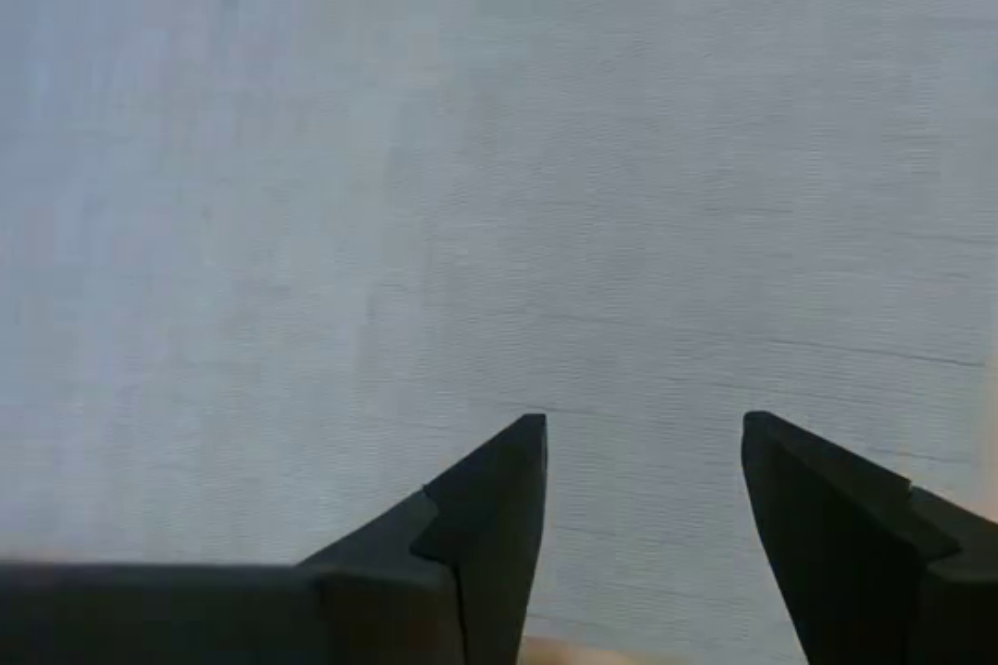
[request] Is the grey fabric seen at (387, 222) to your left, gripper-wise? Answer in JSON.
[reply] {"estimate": true}
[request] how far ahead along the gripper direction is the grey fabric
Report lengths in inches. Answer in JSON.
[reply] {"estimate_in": 2.9}
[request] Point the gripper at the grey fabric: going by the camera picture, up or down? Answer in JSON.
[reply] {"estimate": "up"}
